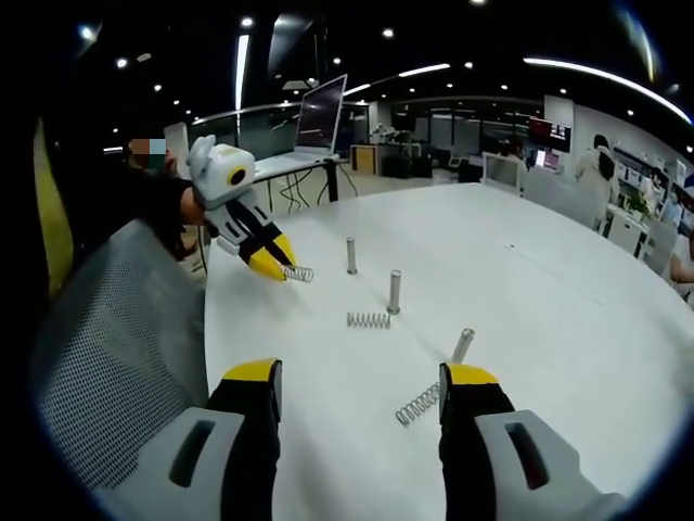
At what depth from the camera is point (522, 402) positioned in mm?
155

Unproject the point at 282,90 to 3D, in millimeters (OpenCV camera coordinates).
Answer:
(-1810, -4308, 4229)

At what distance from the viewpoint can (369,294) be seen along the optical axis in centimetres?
32.0

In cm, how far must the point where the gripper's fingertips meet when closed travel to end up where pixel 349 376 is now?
9.8

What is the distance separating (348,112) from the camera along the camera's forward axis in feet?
15.591

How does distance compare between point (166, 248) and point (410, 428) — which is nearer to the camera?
point (410, 428)

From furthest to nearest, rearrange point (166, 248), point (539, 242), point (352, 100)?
point (352, 100)
point (539, 242)
point (166, 248)

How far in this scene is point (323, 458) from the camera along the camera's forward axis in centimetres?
13.6

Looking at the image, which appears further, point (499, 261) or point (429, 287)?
point (499, 261)

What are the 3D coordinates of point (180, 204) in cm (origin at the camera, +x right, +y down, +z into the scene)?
(-25.7, -8.9, 25.6)

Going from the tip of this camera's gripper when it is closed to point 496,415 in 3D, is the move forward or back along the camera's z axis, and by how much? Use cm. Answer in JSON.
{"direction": "back", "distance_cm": 7.1}

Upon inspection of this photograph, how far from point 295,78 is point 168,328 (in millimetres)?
5948

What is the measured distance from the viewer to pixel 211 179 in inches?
8.15

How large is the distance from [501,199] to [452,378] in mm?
955

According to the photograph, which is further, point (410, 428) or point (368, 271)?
point (368, 271)

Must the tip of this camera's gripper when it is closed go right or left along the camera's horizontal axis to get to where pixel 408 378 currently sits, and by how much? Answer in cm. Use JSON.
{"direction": "right", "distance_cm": 4.8}

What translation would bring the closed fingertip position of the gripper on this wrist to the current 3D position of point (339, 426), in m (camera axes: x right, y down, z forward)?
(-0.018, 0.077, 0.038)

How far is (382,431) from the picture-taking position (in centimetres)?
15.8

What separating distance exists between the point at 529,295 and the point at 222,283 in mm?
512

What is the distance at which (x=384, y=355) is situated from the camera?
0.756ft

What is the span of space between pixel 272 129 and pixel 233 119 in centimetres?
111.6

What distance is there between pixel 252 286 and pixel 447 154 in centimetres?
532.1

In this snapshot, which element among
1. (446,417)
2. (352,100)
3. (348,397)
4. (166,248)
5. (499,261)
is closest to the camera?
(446,417)

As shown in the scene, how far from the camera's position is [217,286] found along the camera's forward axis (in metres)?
0.345

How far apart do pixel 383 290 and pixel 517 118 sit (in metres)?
5.271

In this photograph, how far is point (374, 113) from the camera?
15.973 ft

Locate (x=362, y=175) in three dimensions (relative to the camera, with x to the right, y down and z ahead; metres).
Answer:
(0.147, -1.971, 4.744)
